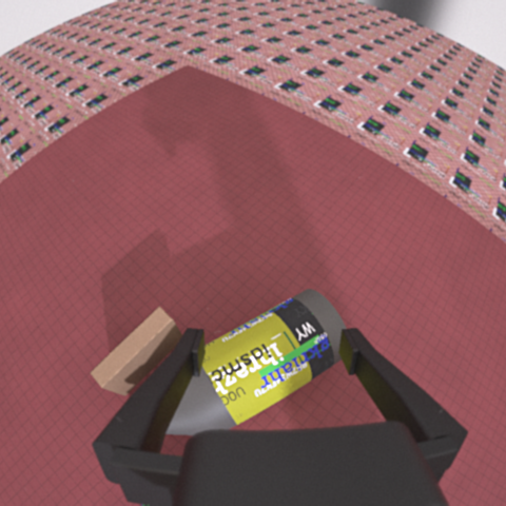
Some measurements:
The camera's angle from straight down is 31°.
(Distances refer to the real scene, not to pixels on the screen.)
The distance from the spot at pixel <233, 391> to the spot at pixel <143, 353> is 7 cm.
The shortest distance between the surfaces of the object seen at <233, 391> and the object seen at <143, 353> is 2 cm.
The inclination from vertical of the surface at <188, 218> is 90°.
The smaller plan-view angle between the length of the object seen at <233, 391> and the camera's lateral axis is 31°.
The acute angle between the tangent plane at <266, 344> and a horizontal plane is 8°.
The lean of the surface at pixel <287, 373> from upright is 51°.
